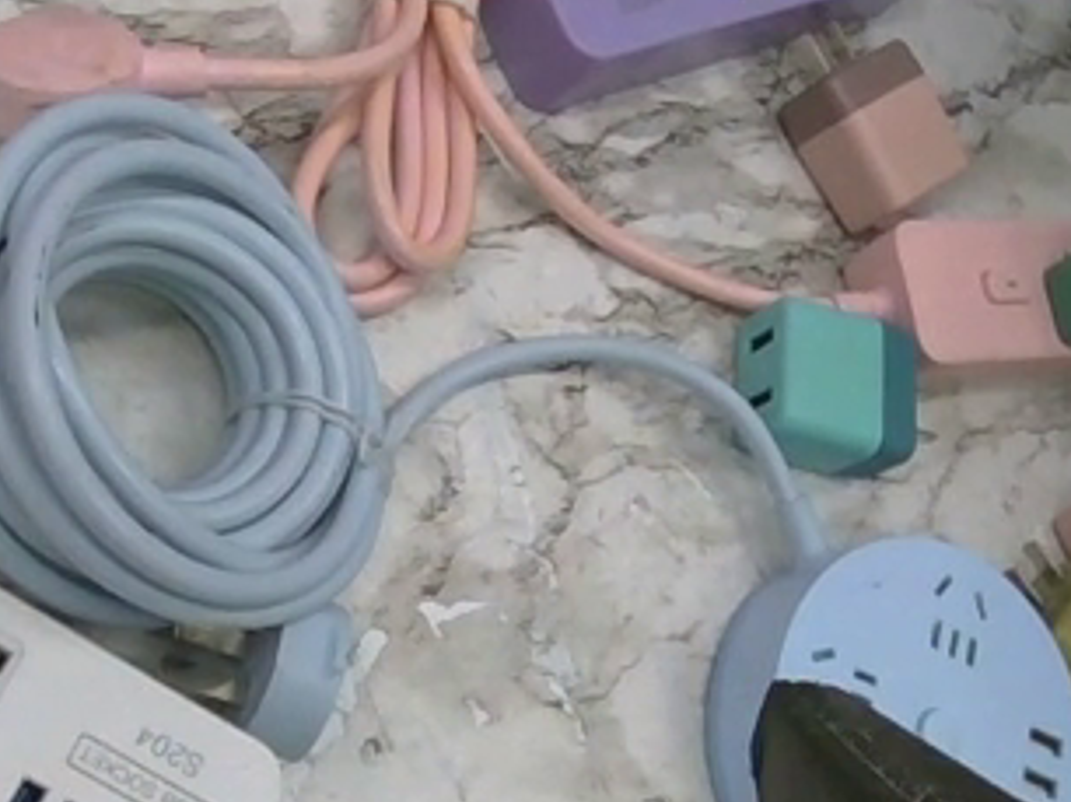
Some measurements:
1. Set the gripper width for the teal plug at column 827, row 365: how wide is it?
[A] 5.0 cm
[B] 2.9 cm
A
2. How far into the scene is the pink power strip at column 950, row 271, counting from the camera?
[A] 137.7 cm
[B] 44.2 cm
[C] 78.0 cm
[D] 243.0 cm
B
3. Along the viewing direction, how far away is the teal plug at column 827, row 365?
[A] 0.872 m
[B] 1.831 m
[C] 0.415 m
C
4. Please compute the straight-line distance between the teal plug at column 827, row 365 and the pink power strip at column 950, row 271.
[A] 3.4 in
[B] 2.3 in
B
